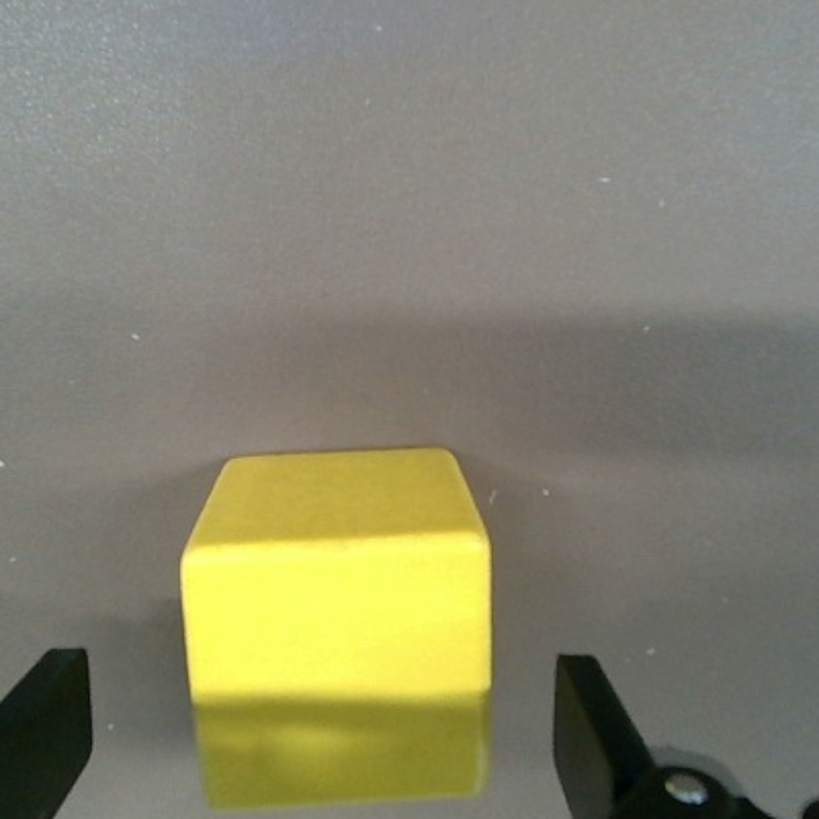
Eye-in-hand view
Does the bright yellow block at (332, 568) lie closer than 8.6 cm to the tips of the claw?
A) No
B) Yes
B
